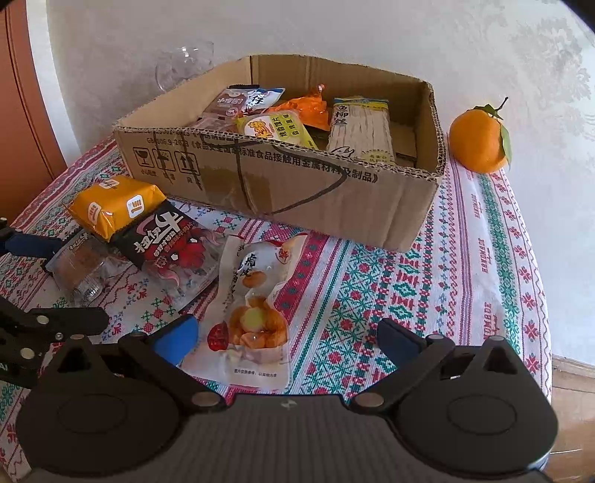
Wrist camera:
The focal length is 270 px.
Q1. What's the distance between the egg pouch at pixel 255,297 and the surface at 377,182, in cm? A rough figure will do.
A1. around 9 cm

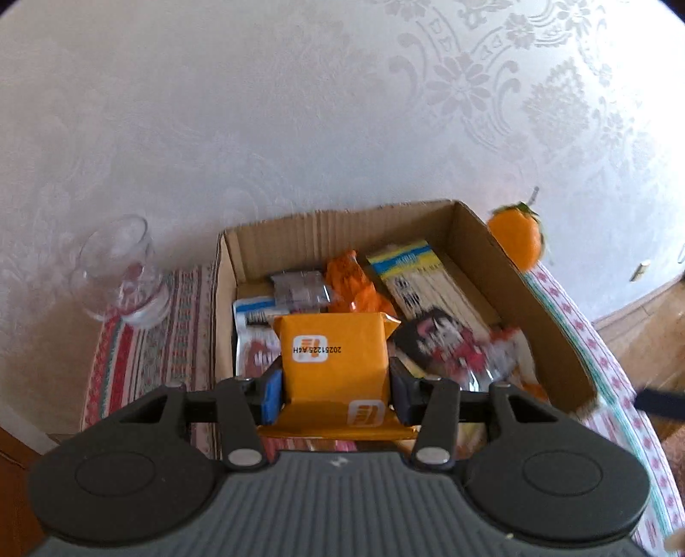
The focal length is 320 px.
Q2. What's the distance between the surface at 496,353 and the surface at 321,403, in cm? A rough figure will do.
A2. around 16 cm

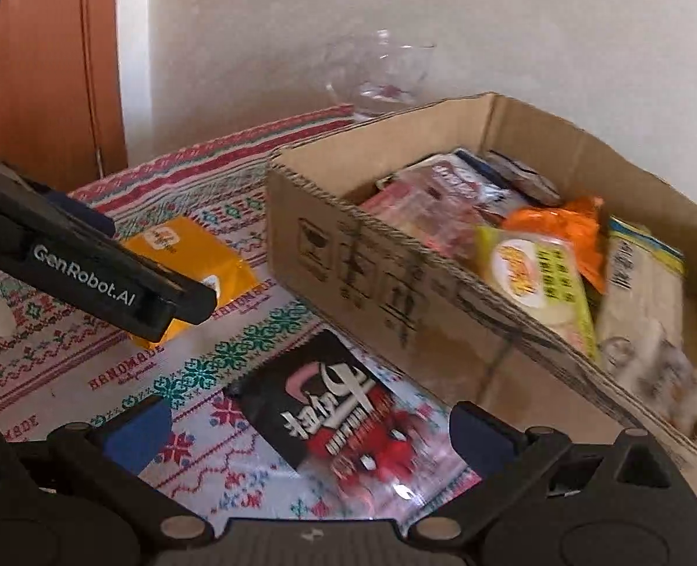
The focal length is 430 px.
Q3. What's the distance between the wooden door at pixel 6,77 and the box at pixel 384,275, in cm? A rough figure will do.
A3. around 79 cm

